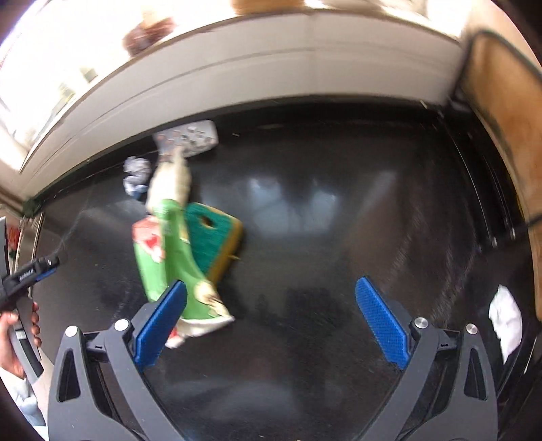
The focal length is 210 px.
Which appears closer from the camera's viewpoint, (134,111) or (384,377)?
(384,377)

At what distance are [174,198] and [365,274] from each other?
244 millimetres

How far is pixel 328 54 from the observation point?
0.659 feet

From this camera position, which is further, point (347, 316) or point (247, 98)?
point (247, 98)

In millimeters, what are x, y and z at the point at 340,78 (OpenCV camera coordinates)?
(98, -208, 235)

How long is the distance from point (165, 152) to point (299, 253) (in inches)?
11.02

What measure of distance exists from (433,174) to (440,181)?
0.050ft

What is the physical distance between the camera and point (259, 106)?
270 mm

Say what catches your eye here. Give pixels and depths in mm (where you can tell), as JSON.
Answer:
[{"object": "white crumpled tissue", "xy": [505, 319]}, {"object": "sponge", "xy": [214, 240], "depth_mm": 208}, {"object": "green snack bag", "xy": [169, 257], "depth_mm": 167}, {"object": "wooden board", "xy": [504, 116]}]

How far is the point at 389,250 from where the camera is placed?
21.2cm

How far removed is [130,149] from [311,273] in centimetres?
38.7

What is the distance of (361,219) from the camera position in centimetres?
22.9

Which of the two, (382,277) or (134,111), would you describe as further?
(134,111)

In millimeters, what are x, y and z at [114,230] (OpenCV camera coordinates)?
(-273, 13, 283)

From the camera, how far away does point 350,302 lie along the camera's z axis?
0.645 feet

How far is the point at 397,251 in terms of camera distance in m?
0.210

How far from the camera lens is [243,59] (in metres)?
0.213

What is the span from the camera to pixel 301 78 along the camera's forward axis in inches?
9.49
